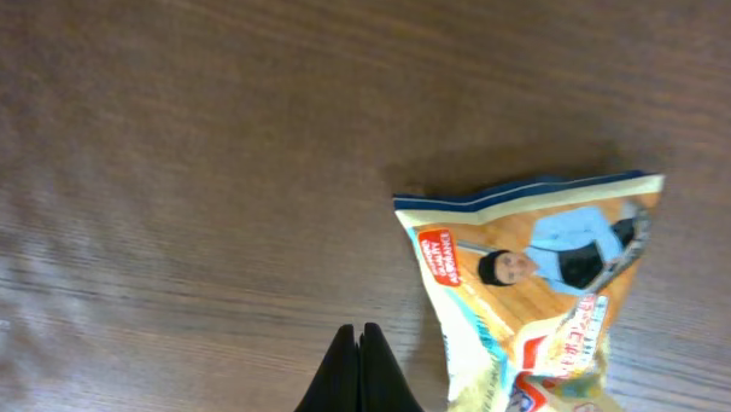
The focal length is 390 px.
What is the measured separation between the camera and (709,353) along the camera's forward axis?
10.14 inches

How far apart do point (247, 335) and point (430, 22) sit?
0.20 metres

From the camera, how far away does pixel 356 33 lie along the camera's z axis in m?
0.20

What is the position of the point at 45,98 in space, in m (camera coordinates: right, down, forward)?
(-0.161, -0.054, 0.194)

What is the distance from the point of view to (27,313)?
223mm

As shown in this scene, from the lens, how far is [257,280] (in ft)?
0.74

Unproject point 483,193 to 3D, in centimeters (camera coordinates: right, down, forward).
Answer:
(6.4, -0.7, 21.3)

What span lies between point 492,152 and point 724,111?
131 mm

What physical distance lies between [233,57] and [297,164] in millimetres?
62

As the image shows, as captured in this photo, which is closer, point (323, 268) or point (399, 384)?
point (399, 384)

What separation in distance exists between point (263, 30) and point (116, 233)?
0.14 meters

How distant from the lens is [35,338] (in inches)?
8.96

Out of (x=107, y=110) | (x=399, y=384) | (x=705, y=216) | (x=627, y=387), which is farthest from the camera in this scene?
(x=627, y=387)

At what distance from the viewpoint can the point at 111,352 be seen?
0.23m

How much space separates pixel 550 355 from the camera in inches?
7.97

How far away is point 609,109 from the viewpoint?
0.695 ft

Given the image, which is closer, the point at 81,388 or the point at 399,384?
the point at 399,384

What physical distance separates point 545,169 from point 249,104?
0.541 ft

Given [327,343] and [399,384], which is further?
[327,343]

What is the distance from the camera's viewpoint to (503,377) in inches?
7.89

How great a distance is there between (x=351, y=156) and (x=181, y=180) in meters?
0.09

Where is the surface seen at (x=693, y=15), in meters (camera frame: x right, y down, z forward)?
(0.170, -0.099, 0.202)

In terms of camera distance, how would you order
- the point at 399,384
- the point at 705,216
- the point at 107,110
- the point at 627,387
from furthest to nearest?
the point at 627,387
the point at 705,216
the point at 107,110
the point at 399,384
